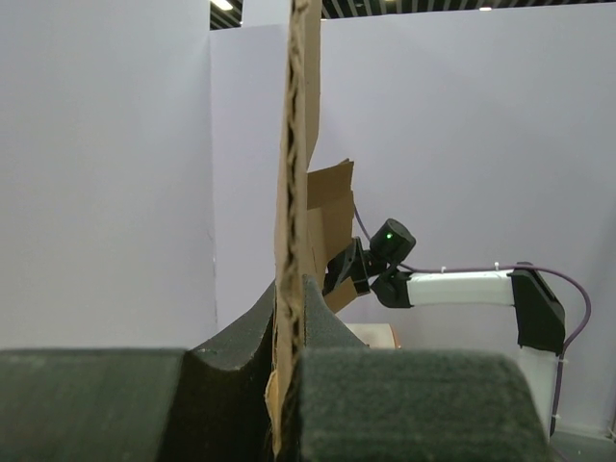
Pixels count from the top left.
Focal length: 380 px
Estimate the camera's range to point [223, 294]. Tell me briefly. The camera is 1116 millimetres from point [223, 294].
Give me the range from the camera to point [213, 217]. Tell me briefly. About 1068 millimetres from the camera.
Measure point [223, 294] to point [341, 127], straight line. Tell me briefly. About 583 millimetres.
